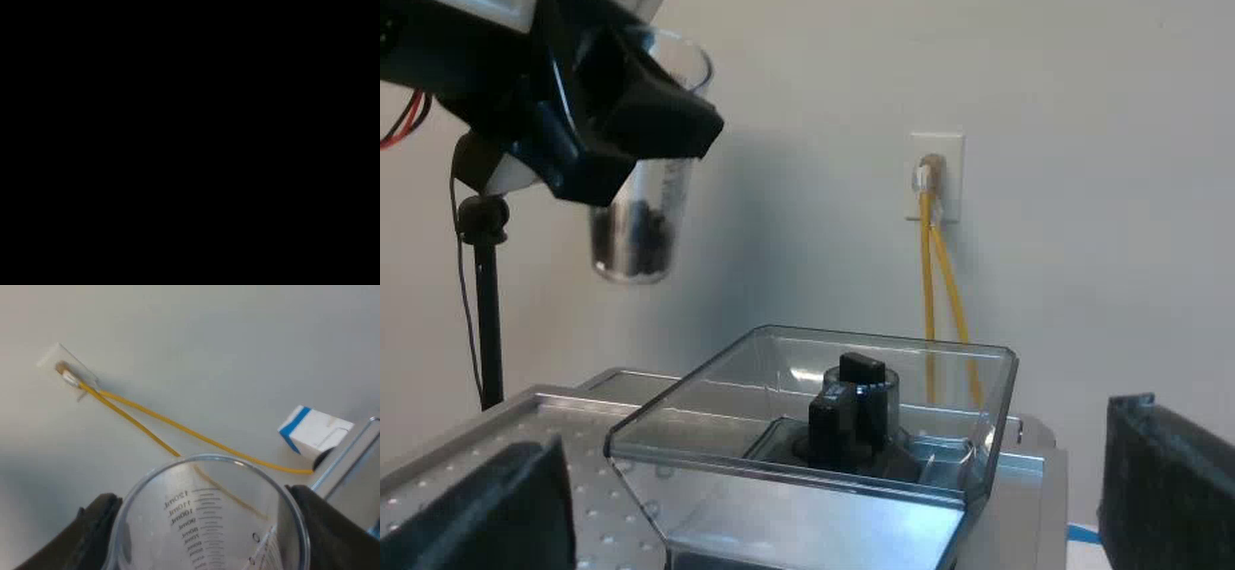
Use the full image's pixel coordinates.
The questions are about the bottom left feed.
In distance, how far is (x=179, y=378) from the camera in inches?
38.61

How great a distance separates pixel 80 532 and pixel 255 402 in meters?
1.039

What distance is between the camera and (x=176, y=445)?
1.040 m

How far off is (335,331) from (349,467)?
38.14 inches

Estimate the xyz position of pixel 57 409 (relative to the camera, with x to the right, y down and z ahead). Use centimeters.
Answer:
(-33.3, -6.4, 87.7)

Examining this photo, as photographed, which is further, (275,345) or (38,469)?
(275,345)

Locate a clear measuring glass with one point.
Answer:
(208, 516)

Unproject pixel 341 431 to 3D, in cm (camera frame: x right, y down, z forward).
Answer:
(26.9, -0.9, 66.4)

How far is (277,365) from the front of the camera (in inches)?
42.58

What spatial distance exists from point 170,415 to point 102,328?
289 millimetres

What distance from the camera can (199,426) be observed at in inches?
41.36

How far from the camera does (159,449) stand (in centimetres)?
101.9

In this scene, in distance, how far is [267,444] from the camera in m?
1.157

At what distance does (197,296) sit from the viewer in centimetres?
92.9

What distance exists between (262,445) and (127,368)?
0.495m

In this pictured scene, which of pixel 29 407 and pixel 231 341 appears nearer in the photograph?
pixel 29 407

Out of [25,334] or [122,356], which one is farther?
[122,356]

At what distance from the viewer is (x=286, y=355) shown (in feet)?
3.541
